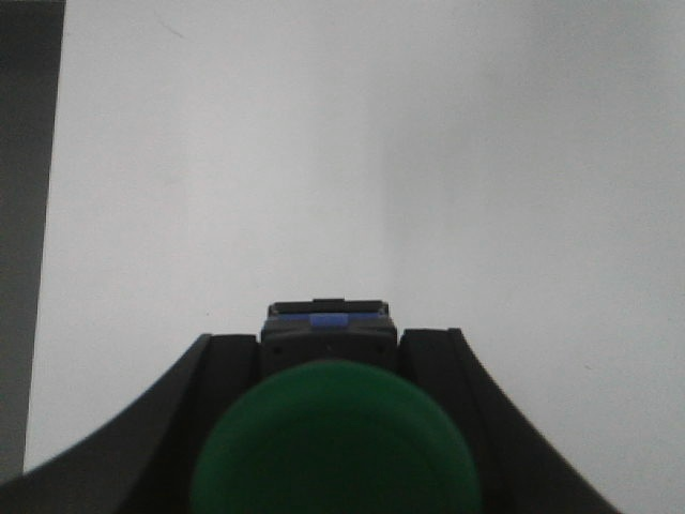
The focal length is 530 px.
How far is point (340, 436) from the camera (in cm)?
7.2
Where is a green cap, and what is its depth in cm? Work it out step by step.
Position in the image: (332, 436)
Edge pixels: (209, 437), (461, 437)
Size in the image = 461 − 209 = 252 px
True size ≈ 3.4 cm
Distance = focal length × true size / size in the image = 530 × 3.4 / 252 = 7.2 cm
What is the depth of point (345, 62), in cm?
25.0
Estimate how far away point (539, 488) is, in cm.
6.6
